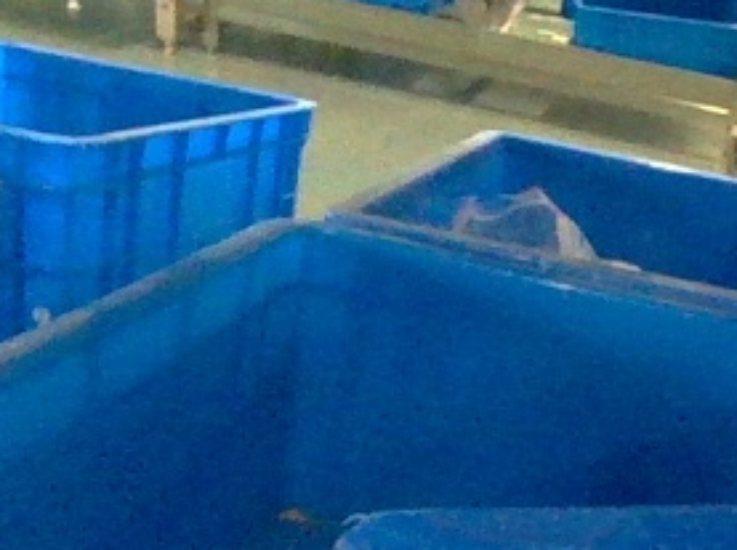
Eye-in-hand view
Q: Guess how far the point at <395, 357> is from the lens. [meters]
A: 0.542 m
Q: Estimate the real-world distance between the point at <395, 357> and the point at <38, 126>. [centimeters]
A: 67.0 cm
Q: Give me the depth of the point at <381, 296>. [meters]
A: 0.539 m
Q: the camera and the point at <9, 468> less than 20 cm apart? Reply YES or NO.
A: NO
